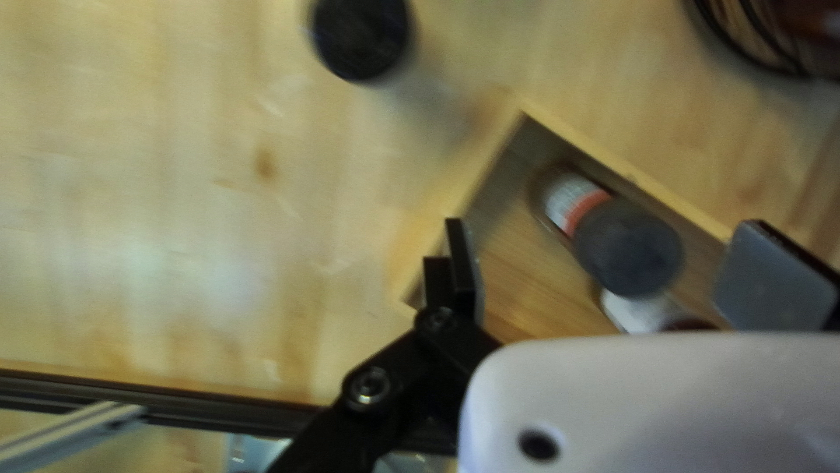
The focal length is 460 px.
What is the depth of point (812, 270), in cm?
12.0
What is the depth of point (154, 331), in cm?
35.2
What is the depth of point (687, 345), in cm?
9.0
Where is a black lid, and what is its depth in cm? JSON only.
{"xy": [360, 26], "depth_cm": 18.6}
